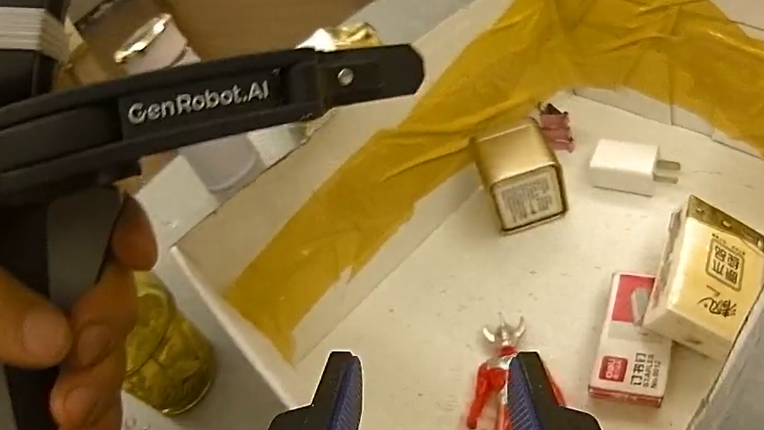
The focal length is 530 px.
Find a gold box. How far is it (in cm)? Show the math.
Location: (523, 177)
Endpoints: (505, 129), (539, 223)
Span in pixels = sqrt((539 - 505)**2 + (223 - 129)**2) = 100 px
Real span ~ 6.2 cm
Distance = focal length * real span / span in pixels = 530 * 6.2 / 100 = 32.9 cm
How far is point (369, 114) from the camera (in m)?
0.29
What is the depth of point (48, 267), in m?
0.12
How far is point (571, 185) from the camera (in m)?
0.35
